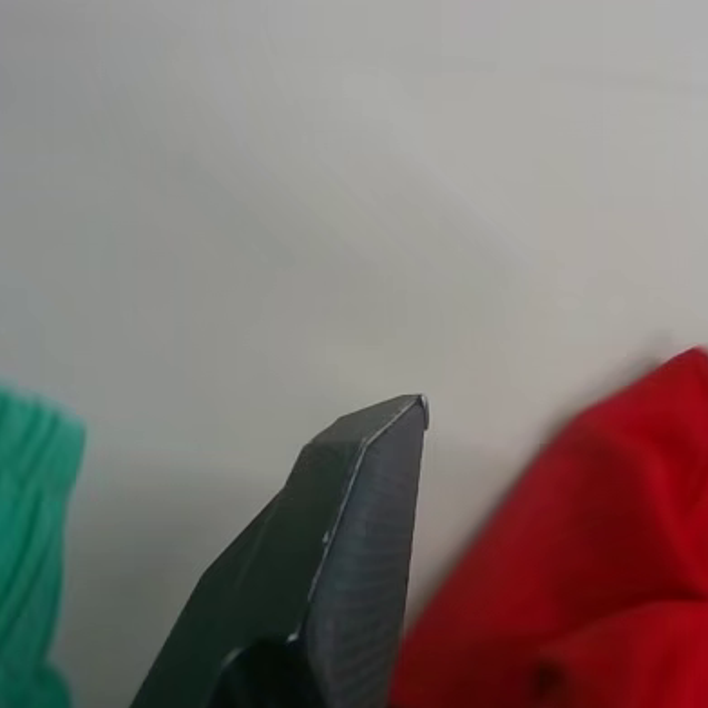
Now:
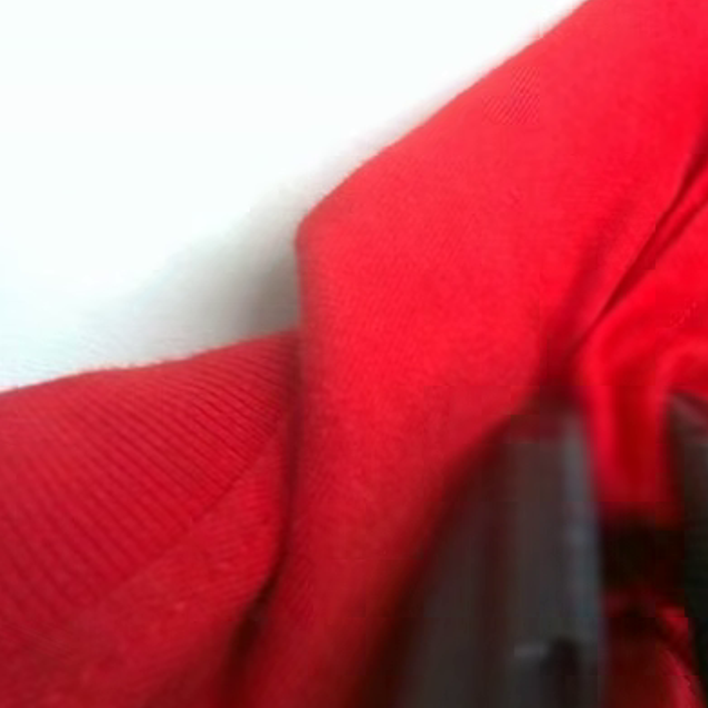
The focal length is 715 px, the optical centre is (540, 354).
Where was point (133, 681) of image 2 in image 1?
out of view
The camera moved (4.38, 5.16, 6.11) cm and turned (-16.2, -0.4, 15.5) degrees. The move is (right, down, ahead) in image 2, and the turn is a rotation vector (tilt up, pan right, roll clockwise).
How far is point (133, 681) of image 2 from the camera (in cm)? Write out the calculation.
In image 1: out of view, so can't triangulate
Estimated depth: about 5.8 cm
